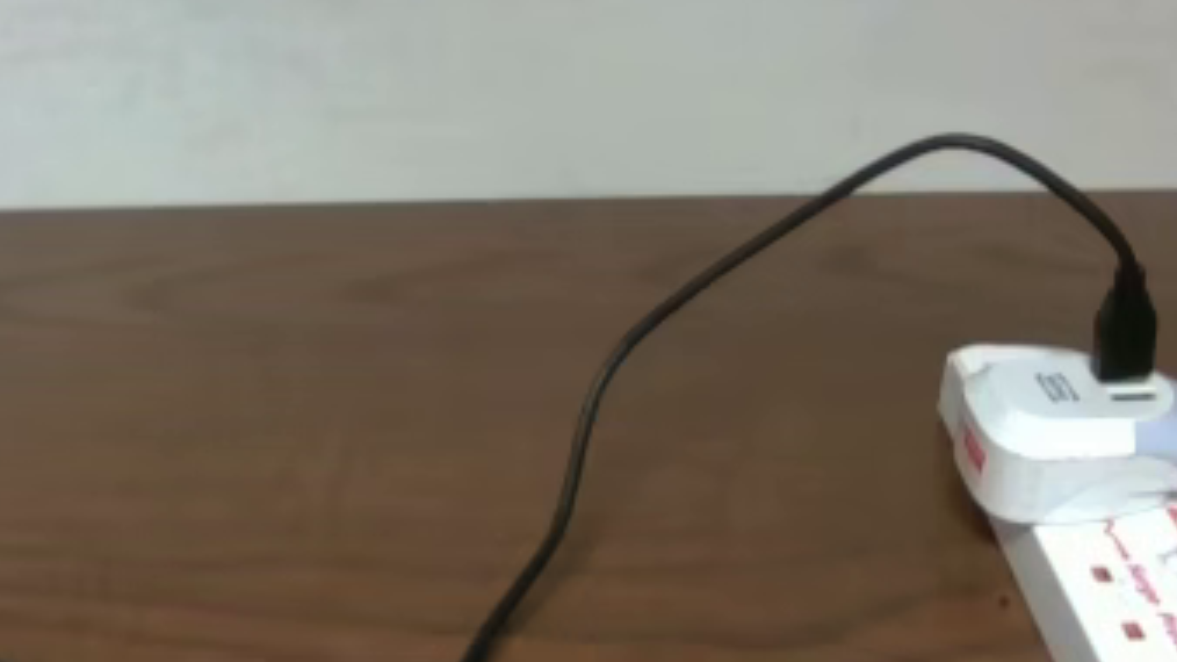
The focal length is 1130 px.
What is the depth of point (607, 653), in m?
0.331
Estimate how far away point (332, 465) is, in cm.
41.7
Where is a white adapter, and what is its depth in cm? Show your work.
Position in the image: (1081, 447)
Edge pixels: (1077, 353), (1077, 520)
Size in pixels = 520 - 353 = 167 px
Actual size ≈ 5.1 cm
Depth = focal length × actual size / size in pixels = 1130 × 5.1 / 167 = 34.5 cm
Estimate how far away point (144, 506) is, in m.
0.400
